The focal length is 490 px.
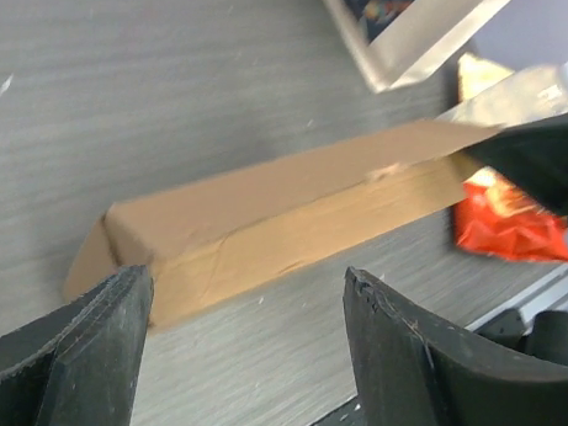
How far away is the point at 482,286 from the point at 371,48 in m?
0.335

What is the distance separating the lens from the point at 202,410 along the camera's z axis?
0.410 metres

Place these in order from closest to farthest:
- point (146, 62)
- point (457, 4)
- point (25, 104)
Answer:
point (25, 104), point (146, 62), point (457, 4)

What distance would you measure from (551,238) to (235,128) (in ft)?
1.432

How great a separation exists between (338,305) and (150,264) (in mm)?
328

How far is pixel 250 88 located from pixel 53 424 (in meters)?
0.475

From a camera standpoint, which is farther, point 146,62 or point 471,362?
point 146,62

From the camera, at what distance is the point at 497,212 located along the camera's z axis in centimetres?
64.1

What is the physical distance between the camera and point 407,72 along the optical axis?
0.589 m

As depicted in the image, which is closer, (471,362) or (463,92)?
(471,362)

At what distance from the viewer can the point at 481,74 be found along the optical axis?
0.686 metres

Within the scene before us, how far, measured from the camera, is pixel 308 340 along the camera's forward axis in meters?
0.482

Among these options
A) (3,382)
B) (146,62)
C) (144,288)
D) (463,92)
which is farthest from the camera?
(463,92)

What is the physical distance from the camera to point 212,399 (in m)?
0.417

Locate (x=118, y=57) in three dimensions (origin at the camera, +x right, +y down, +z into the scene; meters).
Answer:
(-0.155, -0.147, 0.447)

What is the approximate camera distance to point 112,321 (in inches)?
4.21

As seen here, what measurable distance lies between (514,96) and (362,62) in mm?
183

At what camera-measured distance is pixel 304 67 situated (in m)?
0.569

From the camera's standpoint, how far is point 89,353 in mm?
91

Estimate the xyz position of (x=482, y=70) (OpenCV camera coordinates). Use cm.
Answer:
(27.6, -19.8, 68.9)

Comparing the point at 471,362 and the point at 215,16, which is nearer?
the point at 471,362

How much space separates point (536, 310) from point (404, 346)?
2.264 ft

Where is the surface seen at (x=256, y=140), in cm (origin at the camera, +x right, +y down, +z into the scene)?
(-2.9, -7.5, 50.6)
